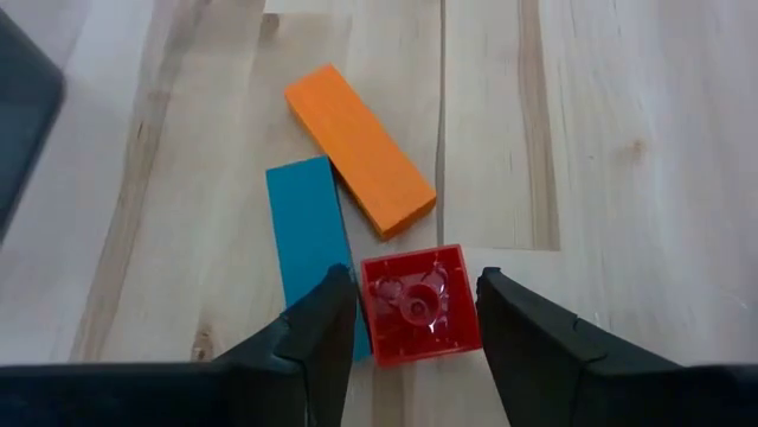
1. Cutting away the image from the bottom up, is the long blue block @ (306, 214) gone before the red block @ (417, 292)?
No.
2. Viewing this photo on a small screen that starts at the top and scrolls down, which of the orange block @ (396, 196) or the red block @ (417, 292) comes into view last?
The red block.
